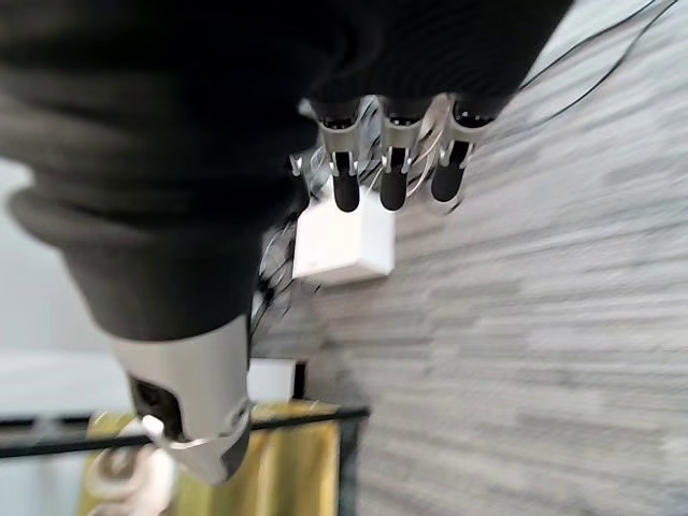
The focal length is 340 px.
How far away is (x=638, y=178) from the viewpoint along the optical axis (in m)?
0.587

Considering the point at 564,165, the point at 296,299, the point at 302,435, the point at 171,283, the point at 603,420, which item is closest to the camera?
the point at 171,283

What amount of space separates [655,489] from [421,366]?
1.417 feet

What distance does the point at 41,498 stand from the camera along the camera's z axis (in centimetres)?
63.2

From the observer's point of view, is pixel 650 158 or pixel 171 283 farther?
pixel 650 158

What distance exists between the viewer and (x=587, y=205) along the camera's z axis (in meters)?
0.636

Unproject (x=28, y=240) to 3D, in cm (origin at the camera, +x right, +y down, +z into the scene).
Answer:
(-100.1, -12.1, 112.6)

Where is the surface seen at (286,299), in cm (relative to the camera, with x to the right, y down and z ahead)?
(-16.5, 9.3, 133.7)

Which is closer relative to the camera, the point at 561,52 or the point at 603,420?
the point at 603,420

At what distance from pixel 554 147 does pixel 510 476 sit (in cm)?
65.9

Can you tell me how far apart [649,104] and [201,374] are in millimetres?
863

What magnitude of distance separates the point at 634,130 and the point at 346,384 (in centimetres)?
86.1

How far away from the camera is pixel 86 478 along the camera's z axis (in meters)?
0.644

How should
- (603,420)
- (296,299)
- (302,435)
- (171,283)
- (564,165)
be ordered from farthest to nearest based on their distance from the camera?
1. (296,299)
2. (302,435)
3. (564,165)
4. (603,420)
5. (171,283)

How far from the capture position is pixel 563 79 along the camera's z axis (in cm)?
71.7

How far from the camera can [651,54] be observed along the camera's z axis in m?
0.606

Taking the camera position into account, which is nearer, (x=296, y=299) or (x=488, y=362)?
(x=488, y=362)

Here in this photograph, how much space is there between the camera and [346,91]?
75 mm

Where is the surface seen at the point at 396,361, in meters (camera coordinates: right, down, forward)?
(0.177, 0.223, 0.881)

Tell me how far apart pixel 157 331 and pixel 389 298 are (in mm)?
902

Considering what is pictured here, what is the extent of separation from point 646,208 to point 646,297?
15.3 cm

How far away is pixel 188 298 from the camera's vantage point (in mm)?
64

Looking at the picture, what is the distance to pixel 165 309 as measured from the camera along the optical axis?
0.208ft
